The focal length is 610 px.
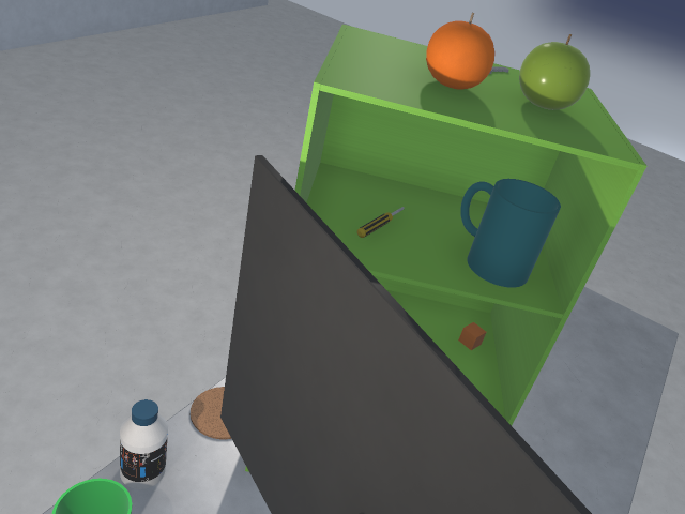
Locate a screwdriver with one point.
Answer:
(376, 224)

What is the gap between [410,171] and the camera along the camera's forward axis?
818mm

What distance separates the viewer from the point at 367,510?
19.75 inches

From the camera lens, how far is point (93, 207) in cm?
242.1

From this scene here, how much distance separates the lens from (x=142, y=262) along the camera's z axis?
7.223 ft

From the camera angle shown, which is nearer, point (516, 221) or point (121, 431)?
point (516, 221)

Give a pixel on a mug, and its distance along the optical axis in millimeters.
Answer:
[508,229], 631 millimeters

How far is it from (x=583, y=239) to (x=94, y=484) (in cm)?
59.3

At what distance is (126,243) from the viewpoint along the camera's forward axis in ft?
7.461

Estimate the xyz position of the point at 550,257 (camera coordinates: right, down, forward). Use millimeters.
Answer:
(250, 1, 724)

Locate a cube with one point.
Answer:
(472, 335)

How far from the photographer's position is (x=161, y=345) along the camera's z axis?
1.895 meters

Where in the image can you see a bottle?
[143,446]

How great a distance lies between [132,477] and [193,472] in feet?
0.260

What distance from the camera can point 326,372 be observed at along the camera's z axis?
0.524m

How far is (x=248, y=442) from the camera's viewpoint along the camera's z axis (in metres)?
0.708

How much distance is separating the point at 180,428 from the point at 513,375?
467 millimetres

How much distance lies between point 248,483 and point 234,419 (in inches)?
5.73

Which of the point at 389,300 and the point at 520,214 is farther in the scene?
the point at 520,214

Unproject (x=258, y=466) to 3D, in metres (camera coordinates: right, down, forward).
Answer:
(-0.093, 0.234, 0.694)
